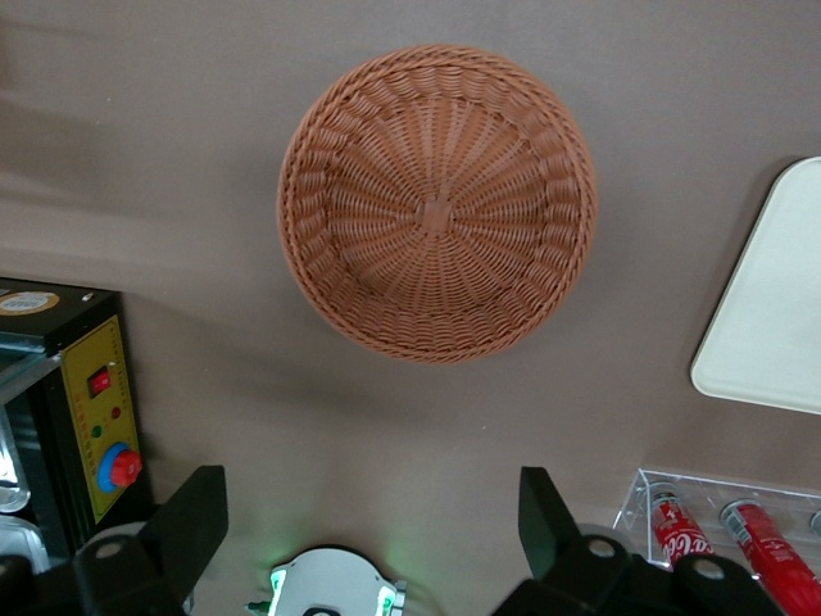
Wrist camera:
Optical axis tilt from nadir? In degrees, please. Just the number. 24
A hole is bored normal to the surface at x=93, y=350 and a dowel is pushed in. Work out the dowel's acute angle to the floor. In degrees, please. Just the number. 2
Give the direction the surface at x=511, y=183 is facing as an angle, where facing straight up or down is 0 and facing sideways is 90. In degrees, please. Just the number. 2
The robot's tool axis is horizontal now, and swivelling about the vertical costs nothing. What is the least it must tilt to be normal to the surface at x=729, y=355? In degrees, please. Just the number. 90
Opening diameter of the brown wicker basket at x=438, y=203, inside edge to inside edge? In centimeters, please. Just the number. 27.4
